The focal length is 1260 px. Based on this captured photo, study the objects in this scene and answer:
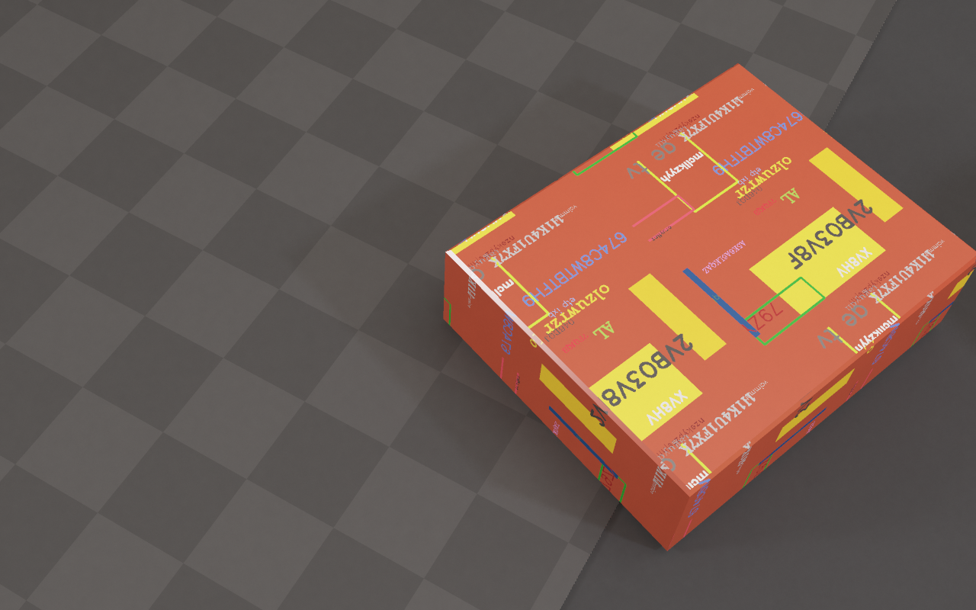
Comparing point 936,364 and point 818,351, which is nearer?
point 818,351

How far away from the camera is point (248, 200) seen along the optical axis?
0.987ft

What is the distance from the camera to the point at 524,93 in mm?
324

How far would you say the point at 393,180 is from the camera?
306mm

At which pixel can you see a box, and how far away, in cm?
(701,296), 25.8 cm

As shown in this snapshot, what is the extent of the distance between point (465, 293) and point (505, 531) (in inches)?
1.97

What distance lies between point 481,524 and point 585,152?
0.10 m

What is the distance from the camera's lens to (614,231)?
0.874ft

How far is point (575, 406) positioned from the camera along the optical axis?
0.25 metres

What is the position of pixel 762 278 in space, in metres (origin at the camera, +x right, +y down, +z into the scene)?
(0.057, -0.005, 0.261)

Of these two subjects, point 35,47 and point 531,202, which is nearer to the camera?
point 531,202

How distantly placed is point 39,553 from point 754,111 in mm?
181

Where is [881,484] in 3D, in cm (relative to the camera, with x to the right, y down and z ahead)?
(8.4, 3.8, 26.7)

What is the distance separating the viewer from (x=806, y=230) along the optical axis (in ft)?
0.88

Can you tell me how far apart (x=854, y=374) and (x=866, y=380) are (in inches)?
0.62

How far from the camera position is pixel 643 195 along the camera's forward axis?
0.893ft

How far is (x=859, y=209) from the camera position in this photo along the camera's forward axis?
0.27 m

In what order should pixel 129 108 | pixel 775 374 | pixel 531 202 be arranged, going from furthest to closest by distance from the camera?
pixel 129 108 → pixel 531 202 → pixel 775 374
